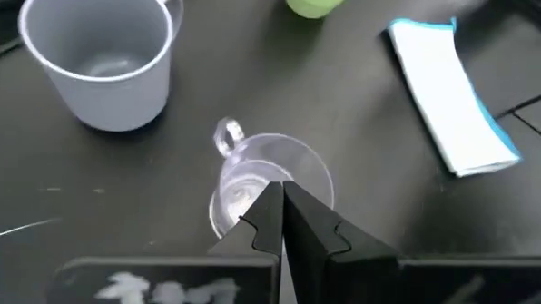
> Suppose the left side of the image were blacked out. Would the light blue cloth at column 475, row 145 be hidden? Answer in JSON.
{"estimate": "no"}
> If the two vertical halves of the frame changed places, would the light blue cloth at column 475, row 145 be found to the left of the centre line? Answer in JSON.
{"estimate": "yes"}
